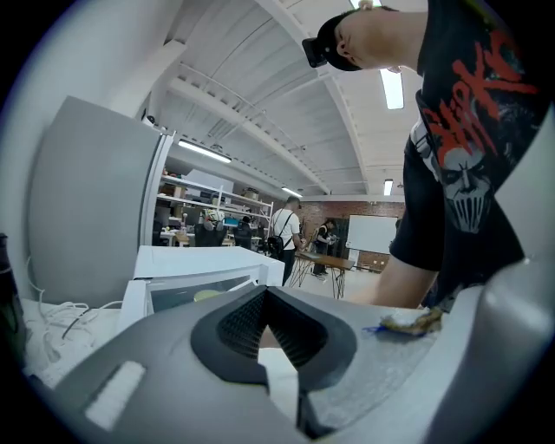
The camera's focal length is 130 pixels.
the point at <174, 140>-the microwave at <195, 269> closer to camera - the microwave at <195, 269>
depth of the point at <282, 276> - 473 mm
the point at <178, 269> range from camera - 253 mm
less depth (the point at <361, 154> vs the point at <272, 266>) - the point at <272, 266>
